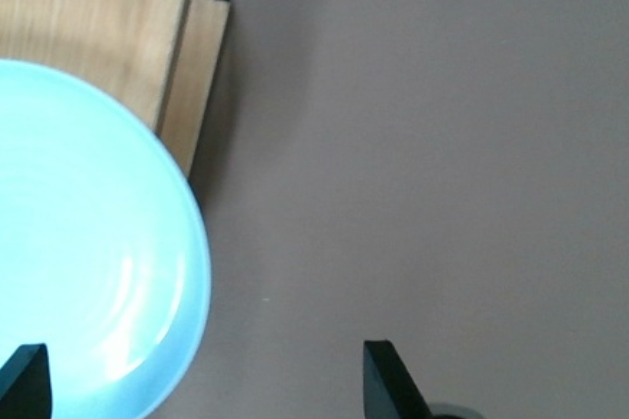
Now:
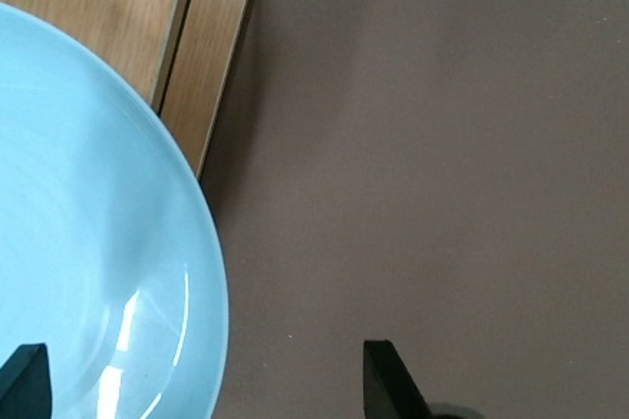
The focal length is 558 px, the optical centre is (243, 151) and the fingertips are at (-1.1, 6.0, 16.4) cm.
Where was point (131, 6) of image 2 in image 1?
[137, 64]
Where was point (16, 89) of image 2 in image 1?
[59, 123]
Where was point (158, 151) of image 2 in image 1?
[159, 163]
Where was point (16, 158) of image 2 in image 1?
[58, 169]
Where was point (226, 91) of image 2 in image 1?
[208, 104]
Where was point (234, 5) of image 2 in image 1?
[213, 36]
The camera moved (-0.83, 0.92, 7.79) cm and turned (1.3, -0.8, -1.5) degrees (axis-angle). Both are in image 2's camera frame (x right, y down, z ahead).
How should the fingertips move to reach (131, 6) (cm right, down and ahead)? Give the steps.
Same point in image 1: (137, 64)
Lens distortion: small
With the camera's turn undone = (137, 64) rotated by (-1.3, 0.8, 1.5) degrees = (148, 75)
Parallax in y = 75 - 6 = 69 px
Pixels from centre = 75 - 151 = -76 px
Depth = (focal length · move down - pixels from centre · move ahead) / parallax = (558 · 0.92 - (-76) · 7.79) / 69 = (513.36 - (-592.04)) / 69 = 1105.4 / 69 = 16.0 cm
Right of the camera = (x - centre x) · depth / focal length = (131 - 243) · 16.0 / 558 = -3.2 cm
Down from the camera = (y - centre y) · depth / focal length = (6 - 151) · 16.0 / 558 = -4.2 cm
Offset = (right, down, depth) - fingertips = (-3.2, -4.2, 16.0) - (-1.1, 6.0, 16.4) = (-2.1, -10.2, -0.4) cm
Between the fingers? no
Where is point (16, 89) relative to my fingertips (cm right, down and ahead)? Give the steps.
Same point in image 1: (59, 123)
Lens distortion: small
With the camera's turn undone = (59, 123) rotated by (-1.3, 0.8, 1.5) degrees = (68, 131)
Parallax in x = 68 - 16 = 52 px
Pixels from centre = 68 - 243 = -175 px
Depth = (focal length · move right - pixels from centre · move ahead) / parallax = (558 · (-0.83) - (-175) · 7.79) / 52 = (-463.14 - (-1363.25)) / 52 = 900.11 / 52 = 17.3 cm
Right of the camera = (x - centre x) · depth / focal length = (16 - 243) · 17.3 / 558 = -7.0 cm
Down from the camera = (y - centre y) · depth / focal length = (89 - 151) · 17.3 / 558 = -1.9 cm
Offset = (right, down, depth) - fingertips = (-7.0, -1.9, 17.3) - (-1.1, 6.0, 16.4) = (-5.9, -7.9, 0.9) cm
Between the fingers? no
